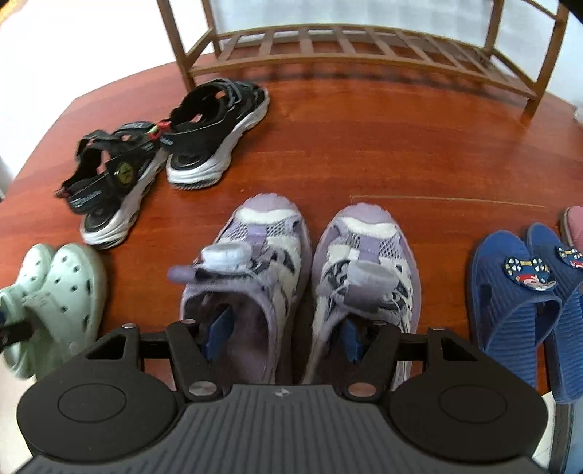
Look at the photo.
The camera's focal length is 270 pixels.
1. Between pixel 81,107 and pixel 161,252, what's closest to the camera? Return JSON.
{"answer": "pixel 161,252"}
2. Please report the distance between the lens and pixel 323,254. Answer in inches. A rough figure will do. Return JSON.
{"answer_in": 8}
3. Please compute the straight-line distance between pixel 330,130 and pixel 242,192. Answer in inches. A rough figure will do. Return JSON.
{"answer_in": 5}
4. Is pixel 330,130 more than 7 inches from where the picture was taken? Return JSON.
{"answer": true}
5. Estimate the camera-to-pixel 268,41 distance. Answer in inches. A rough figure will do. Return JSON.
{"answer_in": 16}
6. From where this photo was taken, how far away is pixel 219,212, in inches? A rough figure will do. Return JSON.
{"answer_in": 10}
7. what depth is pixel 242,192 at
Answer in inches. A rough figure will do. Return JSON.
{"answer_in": 11}
